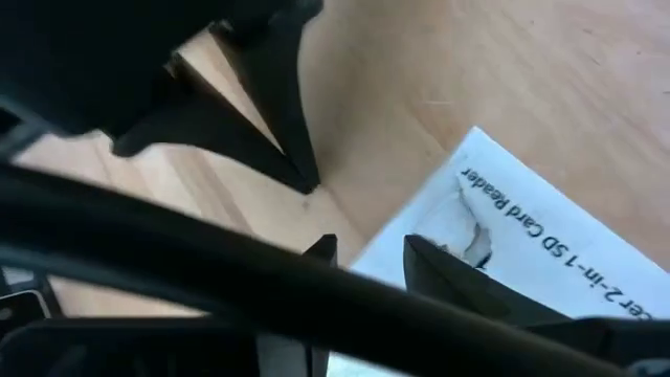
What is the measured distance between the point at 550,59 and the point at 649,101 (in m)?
0.031

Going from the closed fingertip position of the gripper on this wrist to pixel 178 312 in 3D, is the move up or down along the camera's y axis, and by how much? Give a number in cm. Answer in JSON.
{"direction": "down", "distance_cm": 5.4}

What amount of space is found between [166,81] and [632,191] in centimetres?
14.7

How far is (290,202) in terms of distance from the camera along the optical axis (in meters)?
0.164

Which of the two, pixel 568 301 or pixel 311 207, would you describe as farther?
pixel 311 207

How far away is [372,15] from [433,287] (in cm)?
11.6

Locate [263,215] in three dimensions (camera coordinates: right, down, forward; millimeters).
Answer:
(-37, 13, 171)

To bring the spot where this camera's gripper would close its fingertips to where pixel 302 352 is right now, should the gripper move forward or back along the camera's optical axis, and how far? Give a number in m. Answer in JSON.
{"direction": "back", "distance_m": 0.054}

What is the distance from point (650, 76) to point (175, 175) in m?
0.217

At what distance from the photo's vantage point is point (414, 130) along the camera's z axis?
0.137 m

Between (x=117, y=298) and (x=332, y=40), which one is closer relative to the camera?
(x=332, y=40)

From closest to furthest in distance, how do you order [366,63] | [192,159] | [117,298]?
[366,63] < [192,159] < [117,298]

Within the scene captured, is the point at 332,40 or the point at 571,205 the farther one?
the point at 332,40

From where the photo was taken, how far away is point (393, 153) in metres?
0.141

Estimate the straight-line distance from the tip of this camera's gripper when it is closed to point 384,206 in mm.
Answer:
37

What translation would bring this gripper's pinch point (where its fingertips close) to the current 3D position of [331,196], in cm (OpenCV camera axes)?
(-1.3, -1.5, 4.5)

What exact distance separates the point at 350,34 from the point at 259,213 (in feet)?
0.312

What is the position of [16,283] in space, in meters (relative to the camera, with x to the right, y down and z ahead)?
(-0.241, 0.071, 0.255)

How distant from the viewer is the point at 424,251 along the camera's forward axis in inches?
3.54

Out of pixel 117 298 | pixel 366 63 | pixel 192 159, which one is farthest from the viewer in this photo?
pixel 117 298

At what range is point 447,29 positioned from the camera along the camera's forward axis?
131mm

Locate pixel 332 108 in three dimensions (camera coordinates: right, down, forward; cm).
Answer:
(-0.2, -3.6, 15.4)

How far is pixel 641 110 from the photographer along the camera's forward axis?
105 millimetres

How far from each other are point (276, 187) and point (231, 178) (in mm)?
30

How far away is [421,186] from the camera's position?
0.447 ft

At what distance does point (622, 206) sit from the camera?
107 millimetres

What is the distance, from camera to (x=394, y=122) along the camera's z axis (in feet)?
0.462
